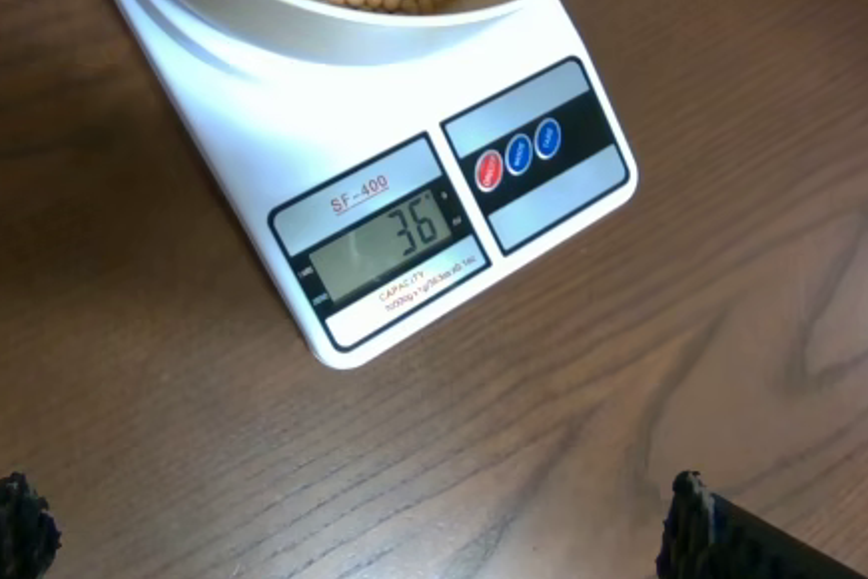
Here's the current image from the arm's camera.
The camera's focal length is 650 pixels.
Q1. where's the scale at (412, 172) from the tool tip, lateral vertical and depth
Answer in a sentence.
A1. Head 18 millimetres to the right, 10 millimetres up and 157 millimetres forward.

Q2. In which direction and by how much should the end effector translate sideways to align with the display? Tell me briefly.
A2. Close to 17 millimetres to the right.

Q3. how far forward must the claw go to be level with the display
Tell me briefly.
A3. Around 148 millimetres forward.

